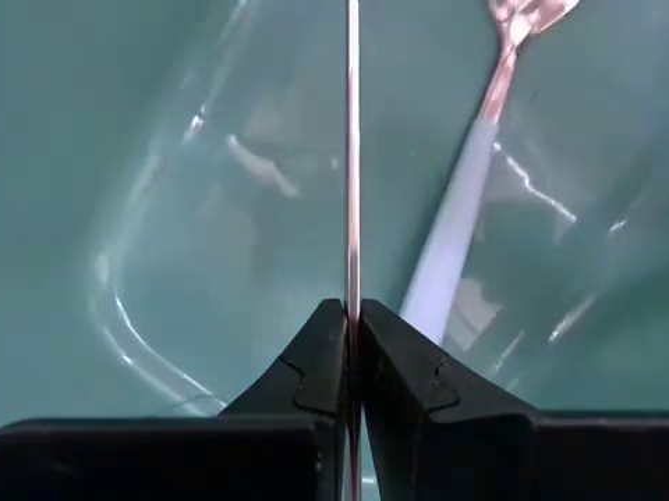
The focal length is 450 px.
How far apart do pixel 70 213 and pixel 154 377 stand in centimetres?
7.0

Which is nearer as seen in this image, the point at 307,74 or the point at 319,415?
the point at 319,415

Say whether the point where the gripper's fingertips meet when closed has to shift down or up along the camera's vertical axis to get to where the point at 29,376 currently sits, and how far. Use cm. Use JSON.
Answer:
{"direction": "down", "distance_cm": 3.5}

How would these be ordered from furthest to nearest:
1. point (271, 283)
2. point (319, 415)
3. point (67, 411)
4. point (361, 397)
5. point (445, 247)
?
point (67, 411) → point (271, 283) → point (445, 247) → point (361, 397) → point (319, 415)

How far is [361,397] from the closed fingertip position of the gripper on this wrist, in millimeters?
18

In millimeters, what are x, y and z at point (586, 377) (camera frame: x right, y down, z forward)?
(79, 40, 145)

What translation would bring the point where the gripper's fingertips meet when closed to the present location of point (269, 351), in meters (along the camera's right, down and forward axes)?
(-0.030, 0.019, 0.057)

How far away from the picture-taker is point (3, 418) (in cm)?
19.0

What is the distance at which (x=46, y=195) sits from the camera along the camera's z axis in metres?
0.168

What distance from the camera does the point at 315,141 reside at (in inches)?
5.92

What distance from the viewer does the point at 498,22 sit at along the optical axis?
0.444ft

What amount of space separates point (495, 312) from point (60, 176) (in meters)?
0.164

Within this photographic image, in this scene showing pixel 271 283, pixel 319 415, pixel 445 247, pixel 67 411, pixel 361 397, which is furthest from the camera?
pixel 67 411

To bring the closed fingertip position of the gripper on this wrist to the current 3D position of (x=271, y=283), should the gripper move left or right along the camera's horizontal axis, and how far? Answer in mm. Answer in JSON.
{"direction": "left", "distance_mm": 29}

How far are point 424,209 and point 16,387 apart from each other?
184mm

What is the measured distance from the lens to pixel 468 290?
0.150 metres

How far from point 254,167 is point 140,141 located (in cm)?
4.1

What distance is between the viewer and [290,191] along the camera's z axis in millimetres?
155

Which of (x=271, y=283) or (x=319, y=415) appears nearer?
(x=319, y=415)

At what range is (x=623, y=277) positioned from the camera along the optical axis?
0.138m

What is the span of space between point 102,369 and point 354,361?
12.9 cm

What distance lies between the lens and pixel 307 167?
0.152m

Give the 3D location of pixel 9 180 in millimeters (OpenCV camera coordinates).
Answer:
(-126, -27, 170)

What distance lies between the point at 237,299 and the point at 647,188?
0.136 m

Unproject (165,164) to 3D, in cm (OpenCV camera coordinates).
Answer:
(-6.0, -3.0, 15.7)

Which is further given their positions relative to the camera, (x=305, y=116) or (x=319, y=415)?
(x=305, y=116)

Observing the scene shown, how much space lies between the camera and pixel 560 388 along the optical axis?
14.6 cm
